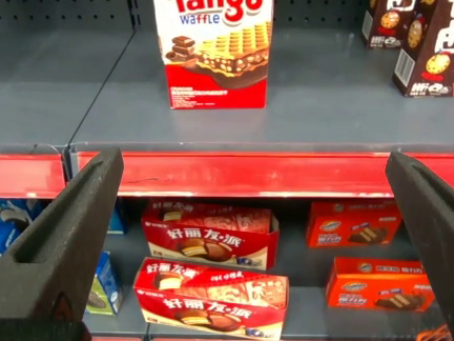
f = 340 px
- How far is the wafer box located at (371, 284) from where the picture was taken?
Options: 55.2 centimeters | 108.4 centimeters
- 55.2 centimeters
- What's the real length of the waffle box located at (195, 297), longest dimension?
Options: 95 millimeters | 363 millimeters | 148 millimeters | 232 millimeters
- 232 millimeters
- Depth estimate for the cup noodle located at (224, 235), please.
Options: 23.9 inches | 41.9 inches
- 23.9 inches
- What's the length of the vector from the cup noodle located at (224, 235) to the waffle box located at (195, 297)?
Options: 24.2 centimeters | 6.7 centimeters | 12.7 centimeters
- 12.7 centimeters
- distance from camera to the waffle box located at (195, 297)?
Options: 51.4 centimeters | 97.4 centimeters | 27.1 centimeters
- 51.4 centimeters
